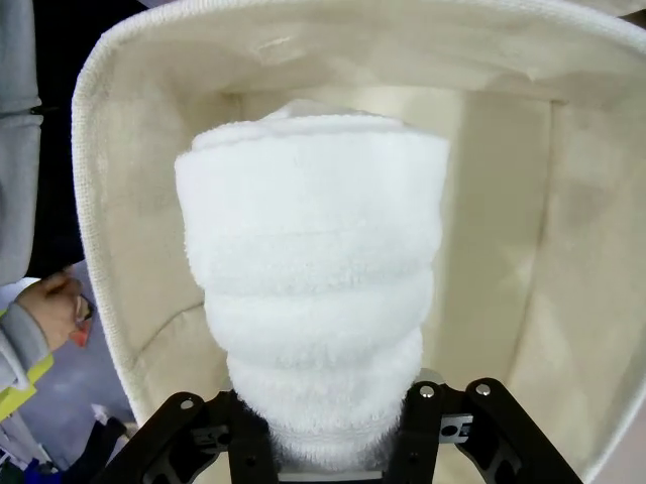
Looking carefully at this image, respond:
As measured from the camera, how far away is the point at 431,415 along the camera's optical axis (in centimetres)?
9.2

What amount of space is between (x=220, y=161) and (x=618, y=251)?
6.90 inches

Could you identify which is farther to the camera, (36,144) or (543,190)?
(36,144)

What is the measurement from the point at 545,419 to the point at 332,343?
0.189m

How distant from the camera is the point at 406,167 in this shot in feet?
0.264

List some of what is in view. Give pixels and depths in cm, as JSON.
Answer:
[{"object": "white towel", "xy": [314, 273], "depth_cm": 8.2}]

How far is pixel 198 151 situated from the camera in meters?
0.080

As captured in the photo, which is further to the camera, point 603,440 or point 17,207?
point 17,207

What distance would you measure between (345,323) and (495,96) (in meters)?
0.181

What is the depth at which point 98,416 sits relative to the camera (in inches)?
63.44

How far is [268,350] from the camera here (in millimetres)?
87

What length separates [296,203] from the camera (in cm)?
7.8

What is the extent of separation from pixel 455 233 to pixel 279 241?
172 mm

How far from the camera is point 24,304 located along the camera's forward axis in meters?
0.301

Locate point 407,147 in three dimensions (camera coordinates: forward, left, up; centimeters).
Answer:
(7.9, -1.9, 2.3)

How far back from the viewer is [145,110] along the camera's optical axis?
0.432ft

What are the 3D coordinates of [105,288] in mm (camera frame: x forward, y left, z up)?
(122, 83, -16)

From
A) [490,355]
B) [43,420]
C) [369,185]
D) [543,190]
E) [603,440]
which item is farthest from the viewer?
[43,420]
